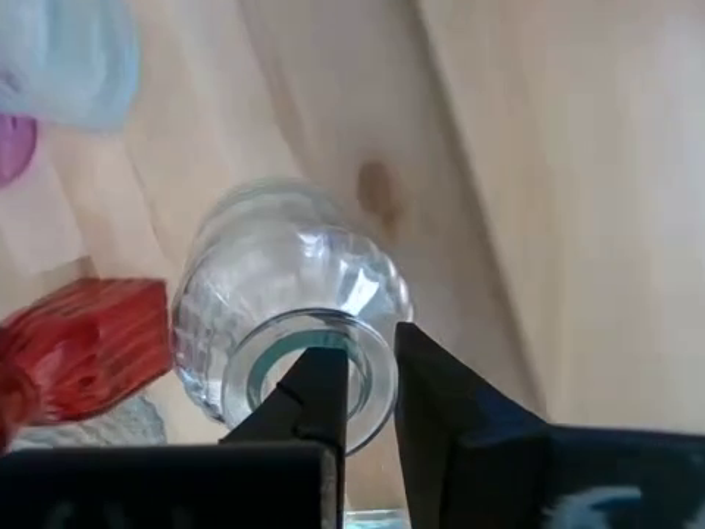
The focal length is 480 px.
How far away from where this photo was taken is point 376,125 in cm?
23.0

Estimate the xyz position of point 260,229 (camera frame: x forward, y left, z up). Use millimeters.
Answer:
(107, 21, 8)

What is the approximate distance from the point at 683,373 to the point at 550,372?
5.2 cm

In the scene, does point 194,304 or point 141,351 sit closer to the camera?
point 194,304

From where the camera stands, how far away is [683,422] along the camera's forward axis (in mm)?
202

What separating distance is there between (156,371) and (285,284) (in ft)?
0.553

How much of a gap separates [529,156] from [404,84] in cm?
7.3

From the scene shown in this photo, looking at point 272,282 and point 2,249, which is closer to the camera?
point 272,282

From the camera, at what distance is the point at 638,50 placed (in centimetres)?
17.9

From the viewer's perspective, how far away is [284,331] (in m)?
0.096

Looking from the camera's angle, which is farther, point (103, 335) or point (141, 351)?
point (141, 351)

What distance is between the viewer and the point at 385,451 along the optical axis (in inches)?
10.22

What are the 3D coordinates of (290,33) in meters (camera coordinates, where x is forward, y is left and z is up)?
(0.225, 0.030, 0.110)

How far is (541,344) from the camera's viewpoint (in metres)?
0.199

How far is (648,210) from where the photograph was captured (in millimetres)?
189

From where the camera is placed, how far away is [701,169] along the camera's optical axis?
18.5cm

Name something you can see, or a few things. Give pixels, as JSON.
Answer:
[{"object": "clear vase", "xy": [281, 341]}]

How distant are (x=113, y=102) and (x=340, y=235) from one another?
0.177m
